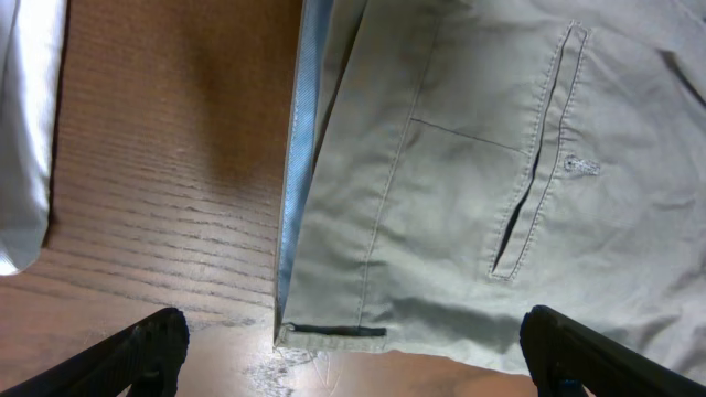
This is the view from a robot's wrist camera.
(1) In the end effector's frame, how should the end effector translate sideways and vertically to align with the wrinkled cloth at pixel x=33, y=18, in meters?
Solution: 0.129 m left, then 0.075 m up
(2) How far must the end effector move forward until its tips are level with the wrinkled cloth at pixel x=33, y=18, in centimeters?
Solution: approximately 9.0 cm
